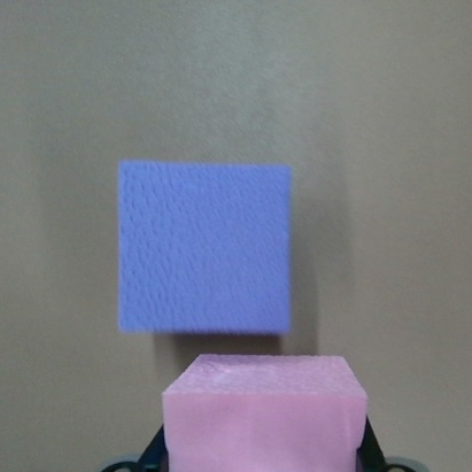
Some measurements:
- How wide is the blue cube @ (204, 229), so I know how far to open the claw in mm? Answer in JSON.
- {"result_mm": 58}
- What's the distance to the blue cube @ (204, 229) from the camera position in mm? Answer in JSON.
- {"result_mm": 156}
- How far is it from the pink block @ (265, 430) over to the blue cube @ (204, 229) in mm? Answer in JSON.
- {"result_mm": 71}
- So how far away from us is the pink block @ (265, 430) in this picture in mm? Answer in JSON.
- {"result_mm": 129}
